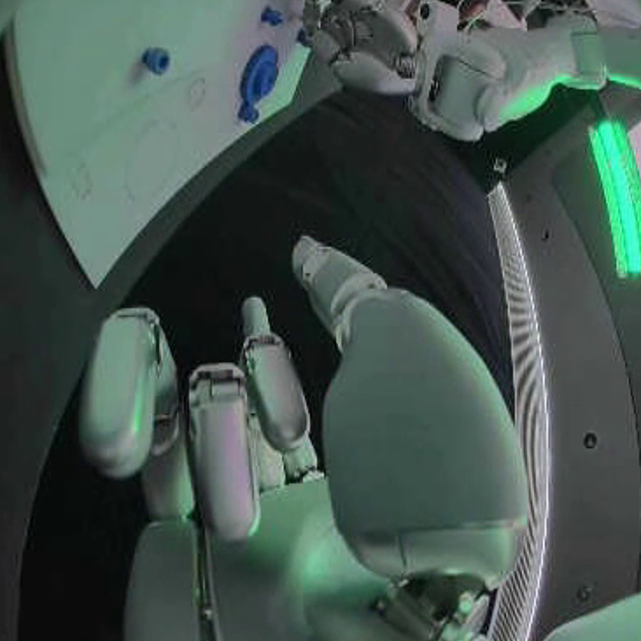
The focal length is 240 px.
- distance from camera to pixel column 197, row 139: 20.5 centimeters
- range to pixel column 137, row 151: 13.7 centimeters
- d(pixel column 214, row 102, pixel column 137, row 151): 9.8 centimeters
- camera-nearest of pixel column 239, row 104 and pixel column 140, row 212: pixel column 140, row 212
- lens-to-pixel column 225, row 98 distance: 20.6 centimeters
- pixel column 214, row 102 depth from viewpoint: 19.3 centimeters
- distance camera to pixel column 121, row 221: 15.8 centimeters
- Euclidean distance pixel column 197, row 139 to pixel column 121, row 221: 10.5 centimeters
